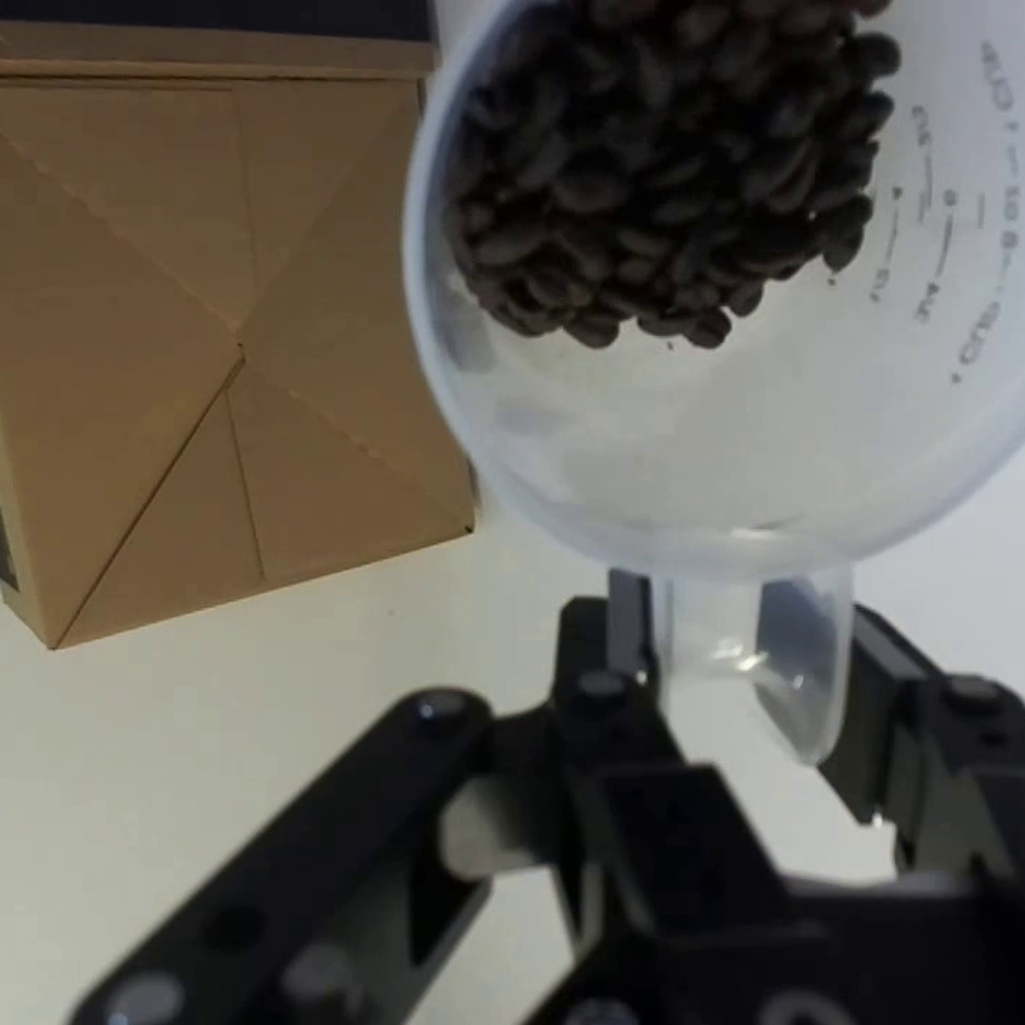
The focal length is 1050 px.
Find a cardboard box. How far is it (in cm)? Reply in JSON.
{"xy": [215, 459], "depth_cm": 118.3}
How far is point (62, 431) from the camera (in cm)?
108.8
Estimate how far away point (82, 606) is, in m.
1.125
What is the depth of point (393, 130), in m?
1.230
